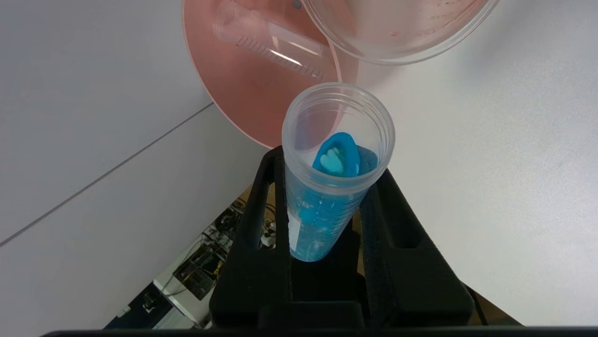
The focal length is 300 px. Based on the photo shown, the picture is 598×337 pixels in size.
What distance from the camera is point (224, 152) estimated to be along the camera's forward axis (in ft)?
1.861

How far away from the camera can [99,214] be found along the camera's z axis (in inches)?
14.73

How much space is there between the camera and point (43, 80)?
0.780 feet

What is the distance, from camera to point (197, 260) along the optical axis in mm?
2760

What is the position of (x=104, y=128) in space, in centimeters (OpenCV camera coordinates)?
(-20.0, -3.9, 31.3)

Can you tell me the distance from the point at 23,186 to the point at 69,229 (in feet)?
0.296

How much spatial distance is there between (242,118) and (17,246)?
0.264 meters

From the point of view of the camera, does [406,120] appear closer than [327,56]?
No

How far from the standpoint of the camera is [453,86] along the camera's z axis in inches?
8.83

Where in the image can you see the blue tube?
(327,187)

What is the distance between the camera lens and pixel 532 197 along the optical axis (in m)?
0.239

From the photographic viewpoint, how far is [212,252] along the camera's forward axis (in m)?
2.808

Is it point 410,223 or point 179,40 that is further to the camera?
point 179,40

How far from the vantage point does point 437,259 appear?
0.073 metres

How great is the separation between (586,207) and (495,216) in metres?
0.063

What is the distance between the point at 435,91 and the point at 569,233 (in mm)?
157

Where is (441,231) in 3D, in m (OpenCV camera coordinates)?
(0.157, 0.070, 0.324)

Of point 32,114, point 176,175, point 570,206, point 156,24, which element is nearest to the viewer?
point 570,206
